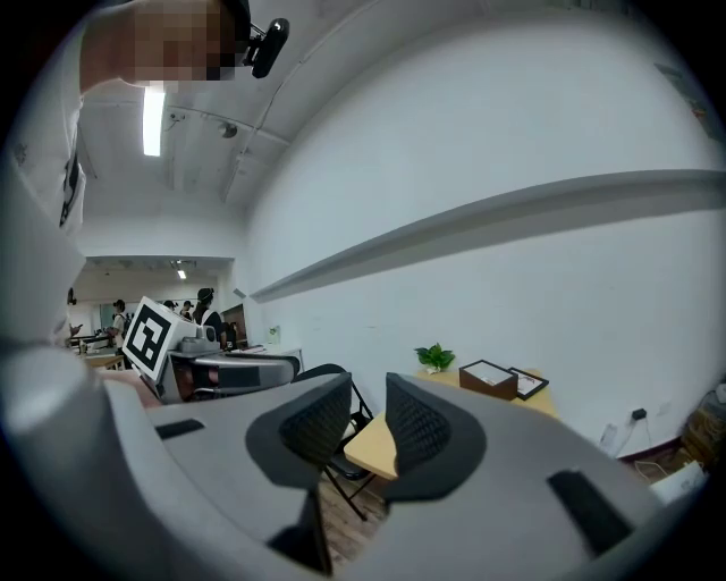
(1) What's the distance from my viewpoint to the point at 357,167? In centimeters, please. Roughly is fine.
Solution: about 100 centimeters
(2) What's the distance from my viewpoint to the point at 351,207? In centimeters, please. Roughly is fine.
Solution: about 103 centimeters
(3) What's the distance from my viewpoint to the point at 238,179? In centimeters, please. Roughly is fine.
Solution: about 211 centimeters
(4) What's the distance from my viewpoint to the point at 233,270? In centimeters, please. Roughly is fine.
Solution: about 265 centimeters
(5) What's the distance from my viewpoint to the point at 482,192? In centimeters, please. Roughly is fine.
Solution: about 57 centimeters
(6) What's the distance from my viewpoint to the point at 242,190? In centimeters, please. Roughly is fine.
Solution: about 237 centimeters
